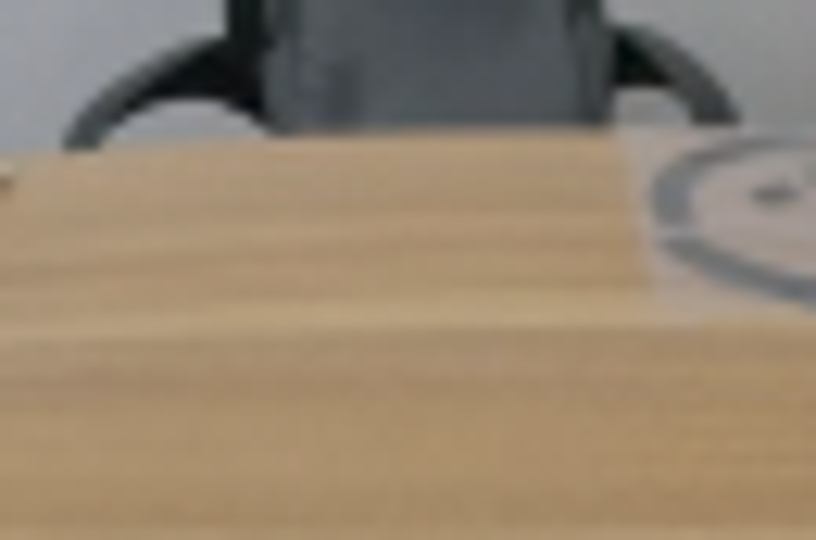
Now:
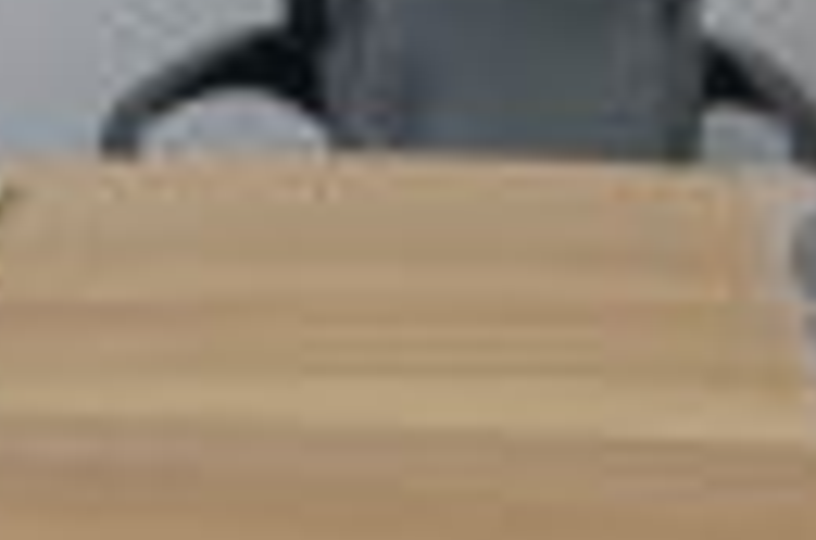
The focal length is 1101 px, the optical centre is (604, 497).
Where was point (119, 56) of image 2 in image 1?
[73, 76]
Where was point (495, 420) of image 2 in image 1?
[407, 323]
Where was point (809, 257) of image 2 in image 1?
[666, 192]
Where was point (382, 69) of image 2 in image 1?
[318, 70]
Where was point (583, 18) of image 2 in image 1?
[498, 15]
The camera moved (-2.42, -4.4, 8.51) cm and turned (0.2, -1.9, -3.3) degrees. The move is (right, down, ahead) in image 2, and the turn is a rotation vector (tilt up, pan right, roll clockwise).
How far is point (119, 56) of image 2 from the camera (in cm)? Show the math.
Match in image 1: (73, 76)
Lens distortion: too large to triangulate
Depth ≈ 147.4 cm
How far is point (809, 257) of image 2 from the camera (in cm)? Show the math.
Match in image 1: (666, 192)
Lens distortion: too large to triangulate
Depth ≈ 39.7 cm
